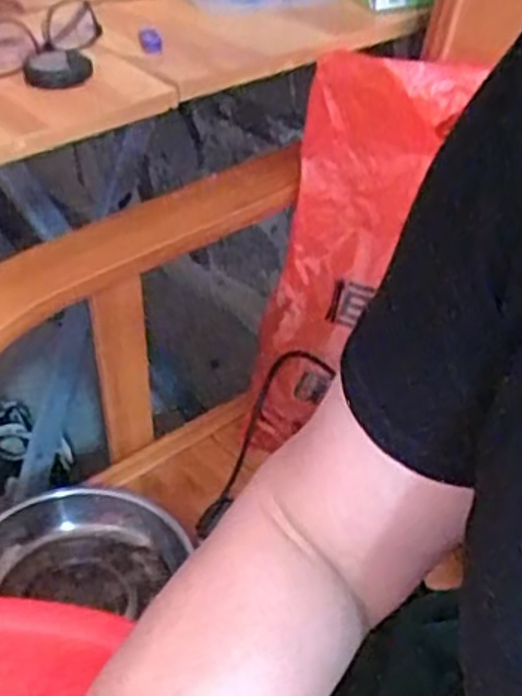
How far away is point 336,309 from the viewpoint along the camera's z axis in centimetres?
79.3

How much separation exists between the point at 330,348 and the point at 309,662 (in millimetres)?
449

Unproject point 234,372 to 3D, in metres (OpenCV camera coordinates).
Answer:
(-0.043, 0.042, 1.428)

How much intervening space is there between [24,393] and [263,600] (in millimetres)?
837

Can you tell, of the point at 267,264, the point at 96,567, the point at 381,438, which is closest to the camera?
the point at 381,438

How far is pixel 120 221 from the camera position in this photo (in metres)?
0.744

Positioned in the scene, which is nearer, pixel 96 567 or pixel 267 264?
pixel 96 567

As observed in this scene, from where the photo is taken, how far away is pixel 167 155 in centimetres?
138.2

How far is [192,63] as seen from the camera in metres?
0.743

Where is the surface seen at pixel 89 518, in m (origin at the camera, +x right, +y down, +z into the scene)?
(-0.147, 0.146, 0.734)

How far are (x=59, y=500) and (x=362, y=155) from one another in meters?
0.393

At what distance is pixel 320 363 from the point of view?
0.794m

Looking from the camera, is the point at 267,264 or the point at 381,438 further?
the point at 267,264

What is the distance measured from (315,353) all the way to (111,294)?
194mm

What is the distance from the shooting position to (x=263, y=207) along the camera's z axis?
2.535ft

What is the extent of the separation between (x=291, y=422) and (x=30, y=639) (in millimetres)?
398

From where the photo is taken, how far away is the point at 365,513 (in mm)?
354

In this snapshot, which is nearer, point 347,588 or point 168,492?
point 347,588

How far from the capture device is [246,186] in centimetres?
78.1

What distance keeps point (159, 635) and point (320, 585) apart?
7.4 cm

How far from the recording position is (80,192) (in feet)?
4.478

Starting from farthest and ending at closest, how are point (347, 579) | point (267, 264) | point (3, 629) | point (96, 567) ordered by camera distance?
point (267, 264), point (96, 567), point (3, 629), point (347, 579)

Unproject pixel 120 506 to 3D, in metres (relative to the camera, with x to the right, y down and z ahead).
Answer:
(-0.121, 0.137, 0.742)
